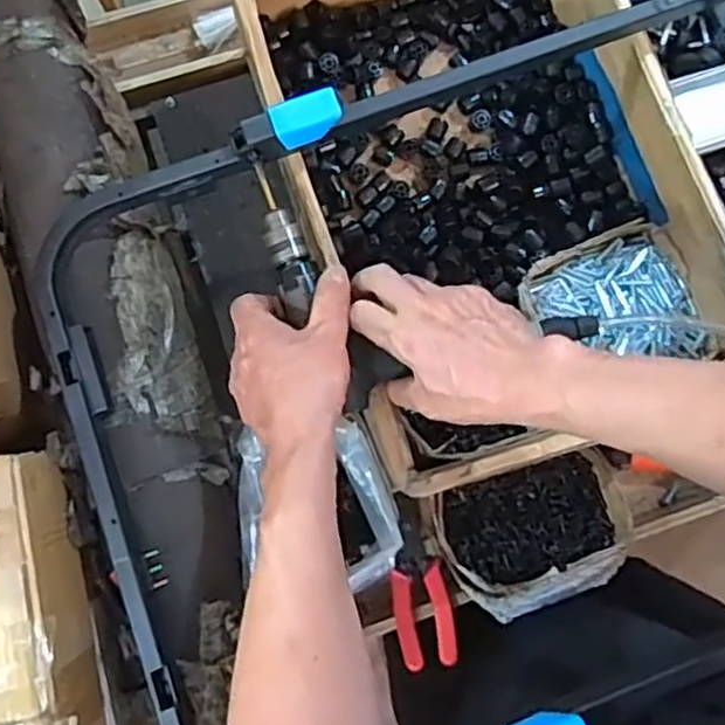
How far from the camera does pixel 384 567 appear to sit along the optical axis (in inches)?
25.95

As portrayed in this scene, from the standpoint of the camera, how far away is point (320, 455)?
0.513 metres

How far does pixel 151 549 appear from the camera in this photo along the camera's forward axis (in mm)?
578

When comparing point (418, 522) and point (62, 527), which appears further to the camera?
point (418, 522)

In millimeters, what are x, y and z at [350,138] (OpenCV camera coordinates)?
(-15, -246, 791)

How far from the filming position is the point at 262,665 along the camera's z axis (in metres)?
0.462

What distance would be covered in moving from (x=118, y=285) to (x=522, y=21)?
1.712 ft

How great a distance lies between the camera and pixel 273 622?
0.470 meters

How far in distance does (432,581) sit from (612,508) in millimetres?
192

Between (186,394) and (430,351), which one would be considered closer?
(430,351)

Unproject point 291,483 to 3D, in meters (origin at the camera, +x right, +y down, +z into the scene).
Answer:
(-0.047, 0.074, 0.499)

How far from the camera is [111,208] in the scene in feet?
1.905

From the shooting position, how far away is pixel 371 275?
578 millimetres

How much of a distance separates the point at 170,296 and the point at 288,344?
0.499 feet

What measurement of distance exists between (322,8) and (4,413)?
0.515 meters

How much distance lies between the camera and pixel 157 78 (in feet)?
2.670

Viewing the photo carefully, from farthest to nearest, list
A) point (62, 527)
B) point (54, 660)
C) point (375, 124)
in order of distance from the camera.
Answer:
point (375, 124) → point (62, 527) → point (54, 660)

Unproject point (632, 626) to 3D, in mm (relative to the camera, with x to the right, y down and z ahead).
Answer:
(241, 231, 724)

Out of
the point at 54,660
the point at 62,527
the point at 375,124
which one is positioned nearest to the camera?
the point at 54,660

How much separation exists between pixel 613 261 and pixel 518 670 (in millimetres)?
402

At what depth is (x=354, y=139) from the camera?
0.793m

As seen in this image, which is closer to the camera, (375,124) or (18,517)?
(18,517)

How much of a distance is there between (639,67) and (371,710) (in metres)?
0.573
